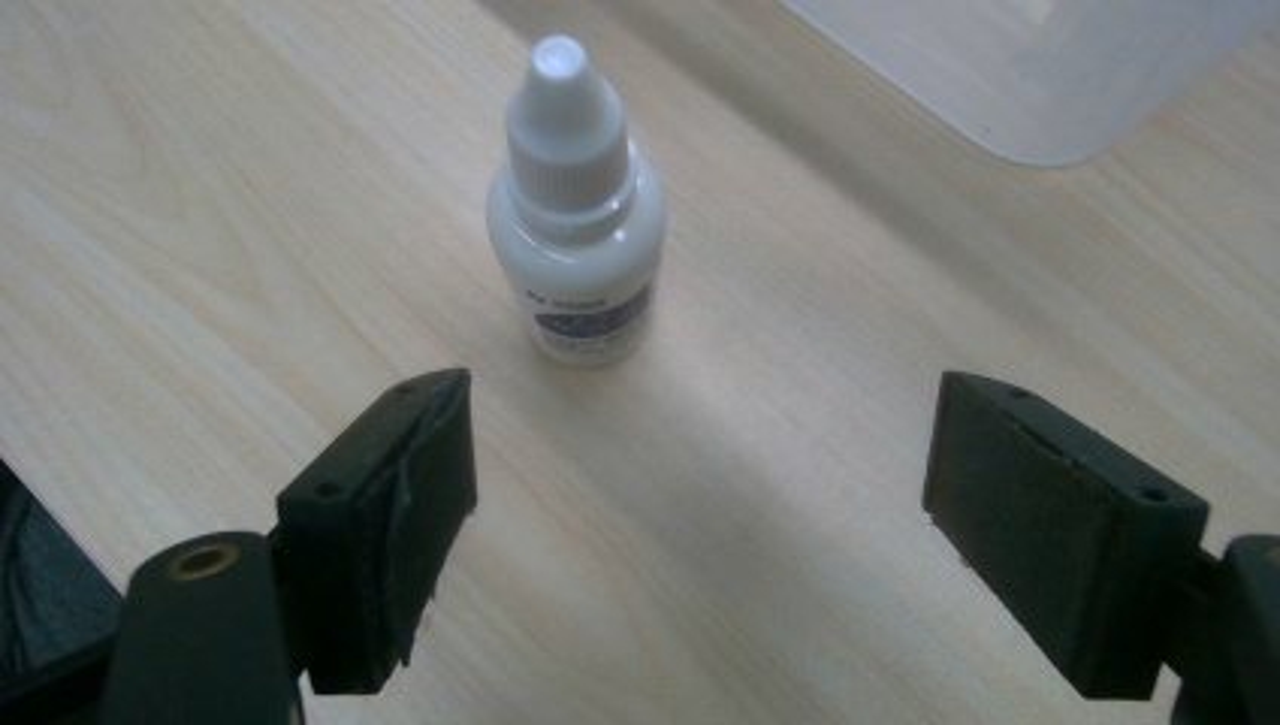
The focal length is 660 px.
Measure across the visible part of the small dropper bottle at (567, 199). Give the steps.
True span ≈ 2.8 cm
Edge pixels: (493, 187), (666, 215)
Apparent span = √((666 - 493)² + (215 - 187)²) = 175 px
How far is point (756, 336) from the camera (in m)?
0.156
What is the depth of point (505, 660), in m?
0.136
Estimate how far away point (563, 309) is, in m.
0.114
